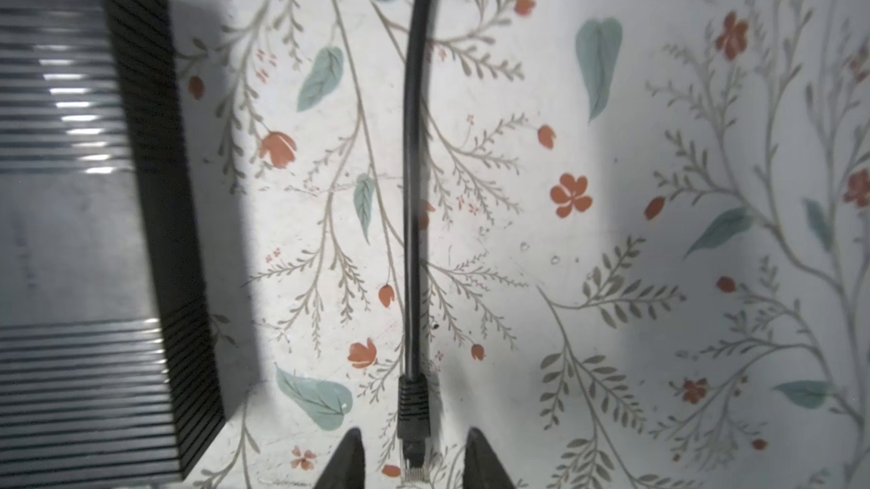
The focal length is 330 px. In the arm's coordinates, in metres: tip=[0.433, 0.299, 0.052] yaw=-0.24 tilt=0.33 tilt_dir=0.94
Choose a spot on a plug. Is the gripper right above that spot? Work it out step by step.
Plug: pixel (412, 414)
Going straight down, the gripper lands at: (399, 378)
Offset right in the image ~ 0.004 m
Offset up in the image ~ -0.012 m
Image right, in the arm's axes = (cos(yaw), sin(yaw)) = (cos(-0.24), sin(-0.24)) = (0.971, -0.238)
Image up, in the arm's axes = (-sin(yaw), cos(yaw)) = (0.238, 0.971)
Move = offset right * image right + offset up * image up = 0.004 * (0.971, -0.238) + (-0.012) * (0.238, 0.971) = (0.001, -0.013) m
Goal = tip + move = (0.433, 0.299) + (0.001, -0.013) = (0.434, 0.286) m
Length of the move = sqrt(0.001**2 + (-0.013)**2) = 0.013 m
Lined up (within 0.02 m)? 0.013 < 0.02, so yes
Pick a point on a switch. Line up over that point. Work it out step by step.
Switch: pixel (65, 227)
Going straight down, the gripper lands at: (399, 378)
Offset right in the image ~ -0.091 m
Offset up in the image ~ 0.058 m
Image right, in the arm's axes = (cos(yaw), sin(yaw)) = (cos(-0.24), sin(-0.24)) = (0.971, -0.238)
Image up, in the arm's axes = (-sin(yaw), cos(yaw)) = (0.238, 0.971)
Move = offset right * image right + offset up * image up = -0.091 * (0.971, -0.238) + 0.058 * (0.238, 0.971) = (-0.075, 0.078) m
Goal = tip + move = (0.433, 0.299) + (-0.075, 0.078) = (0.358, 0.377) m
Length of the move = sqrt((-0.075)**2 + 0.078**2) = 0.108 m
Lined up before the move (within 0.02 m)? 0.108 >= 0.02, so no
